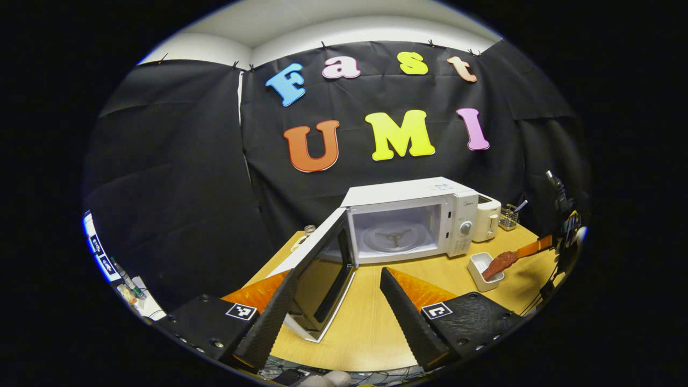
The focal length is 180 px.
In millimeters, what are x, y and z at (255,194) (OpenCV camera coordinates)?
(-494, -13, 896)

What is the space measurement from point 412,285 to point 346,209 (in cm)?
35.7

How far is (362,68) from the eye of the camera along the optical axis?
72.4cm

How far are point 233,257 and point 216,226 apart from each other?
8.56 inches

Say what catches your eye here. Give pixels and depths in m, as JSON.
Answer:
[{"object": "bench", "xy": [365, 322], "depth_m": 0.290}]

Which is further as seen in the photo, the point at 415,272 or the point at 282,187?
the point at 282,187

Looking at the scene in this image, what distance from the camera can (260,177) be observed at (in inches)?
35.30

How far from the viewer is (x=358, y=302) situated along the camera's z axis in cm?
36.3

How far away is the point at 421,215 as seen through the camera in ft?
2.113

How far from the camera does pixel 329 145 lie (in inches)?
33.56

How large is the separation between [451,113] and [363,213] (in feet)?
2.779

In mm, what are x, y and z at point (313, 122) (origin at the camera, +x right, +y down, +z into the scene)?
(-152, -452, 835)

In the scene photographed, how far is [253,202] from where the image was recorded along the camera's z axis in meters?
0.878

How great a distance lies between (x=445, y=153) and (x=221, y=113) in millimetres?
1260

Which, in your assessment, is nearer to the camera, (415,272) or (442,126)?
(415,272)

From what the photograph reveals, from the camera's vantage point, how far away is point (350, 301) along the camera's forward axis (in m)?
0.371

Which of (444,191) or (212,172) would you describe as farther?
(212,172)

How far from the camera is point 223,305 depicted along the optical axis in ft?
0.199
